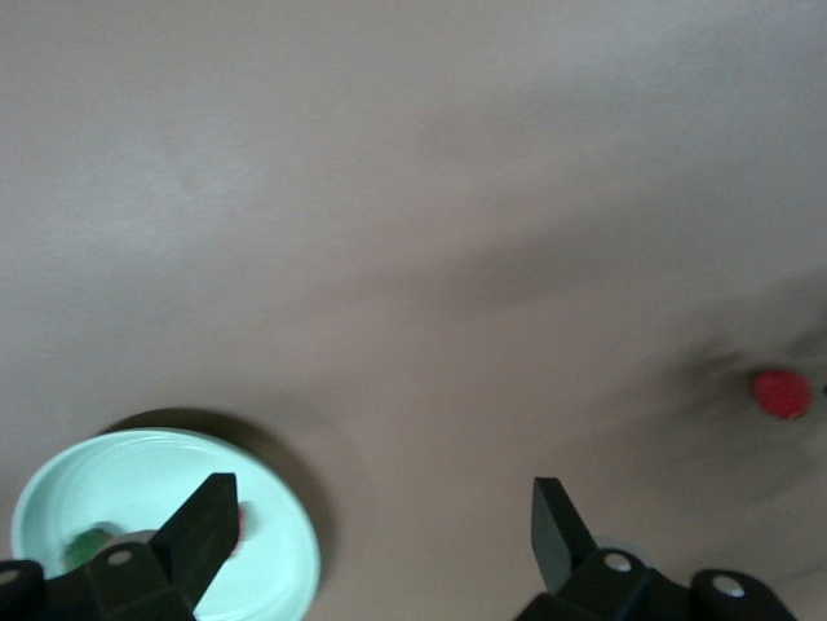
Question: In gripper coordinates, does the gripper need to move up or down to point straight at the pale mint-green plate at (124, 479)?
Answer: down

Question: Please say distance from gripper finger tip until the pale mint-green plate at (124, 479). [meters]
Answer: 0.260 m

